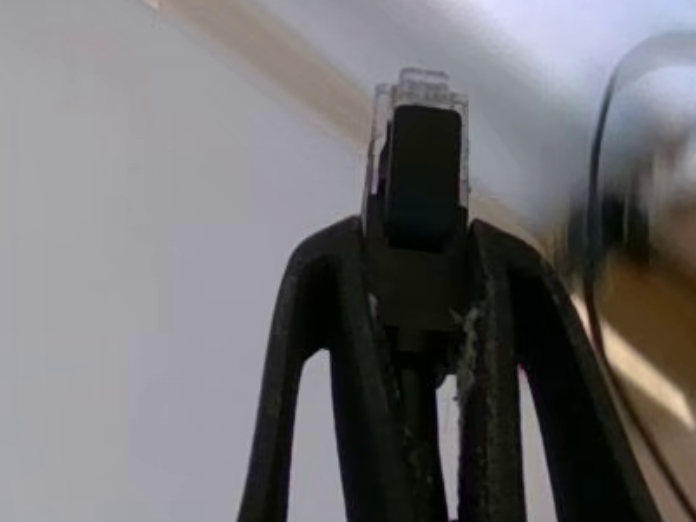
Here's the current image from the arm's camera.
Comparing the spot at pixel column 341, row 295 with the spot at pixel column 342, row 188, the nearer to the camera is the spot at pixel column 341, row 295.
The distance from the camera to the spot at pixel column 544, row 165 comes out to 81.7 cm.
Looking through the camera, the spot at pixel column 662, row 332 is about 64.1 cm away.
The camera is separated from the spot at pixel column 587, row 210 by 65.7 cm.
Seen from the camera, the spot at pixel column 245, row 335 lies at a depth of 60.0 cm.
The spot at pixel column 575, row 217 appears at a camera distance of 66.8 cm.
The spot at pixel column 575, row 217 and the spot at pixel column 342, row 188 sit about 14.0 cm from each other.
